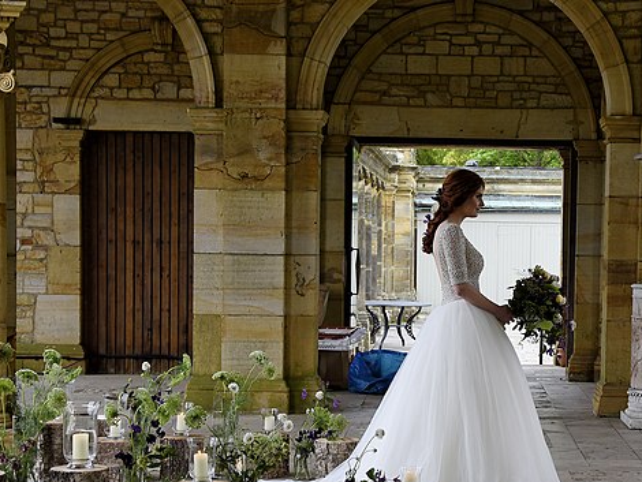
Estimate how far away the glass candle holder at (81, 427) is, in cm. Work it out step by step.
Edge pixels: (81, 403), (81, 466)
True size ≈ 31.5 cm
Apparent size = 466 − 403 = 63 px
Focal length ≈ 1200 px
Depth = focal length × true size / apparent size = 1200 × 31.5 / 63 = 600.0 cm
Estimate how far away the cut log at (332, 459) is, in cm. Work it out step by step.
Edge pixels: (313, 478), (357, 440)
True size ≈ 29.8 cm
Apparent size = √((357 − 313)² + (478 − 440)²) = 58 px
Depth = focal length × true size / apparent size = 1200 × 29.8 / 58 = 616.6 cm
